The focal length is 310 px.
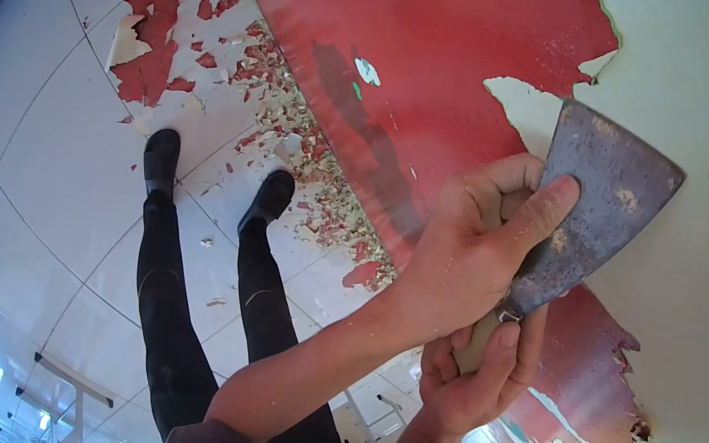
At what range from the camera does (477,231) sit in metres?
0.145

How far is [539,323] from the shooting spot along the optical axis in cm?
14.9

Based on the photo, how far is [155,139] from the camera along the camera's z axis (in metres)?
0.771

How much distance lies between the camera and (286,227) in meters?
1.126

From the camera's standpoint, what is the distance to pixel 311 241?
1.206 m

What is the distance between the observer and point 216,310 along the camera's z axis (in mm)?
1159

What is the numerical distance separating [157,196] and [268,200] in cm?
36.7

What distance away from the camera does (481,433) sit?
16.167ft

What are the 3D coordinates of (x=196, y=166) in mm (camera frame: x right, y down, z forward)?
(-504, -178, 881)

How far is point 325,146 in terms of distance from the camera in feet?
3.289

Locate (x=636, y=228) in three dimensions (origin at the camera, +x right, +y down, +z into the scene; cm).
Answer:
(12.3, 0.0, 9.5)

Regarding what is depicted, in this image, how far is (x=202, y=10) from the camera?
2.093 feet

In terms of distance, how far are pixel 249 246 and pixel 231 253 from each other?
19.8 centimetres

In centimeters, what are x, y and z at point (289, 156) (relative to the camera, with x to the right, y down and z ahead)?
(-21.6, -21.2, 98.3)
